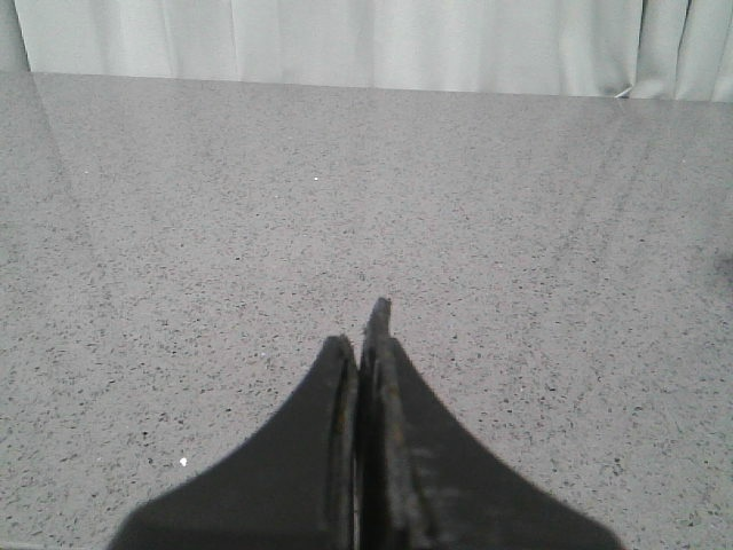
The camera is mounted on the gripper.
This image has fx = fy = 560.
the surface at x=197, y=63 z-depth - 30.2 inches
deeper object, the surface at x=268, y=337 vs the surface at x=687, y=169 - the surface at x=687, y=169
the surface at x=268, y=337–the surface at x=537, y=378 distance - 6.5 inches
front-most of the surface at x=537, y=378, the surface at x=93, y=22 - the surface at x=537, y=378
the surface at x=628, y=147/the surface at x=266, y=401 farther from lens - the surface at x=628, y=147
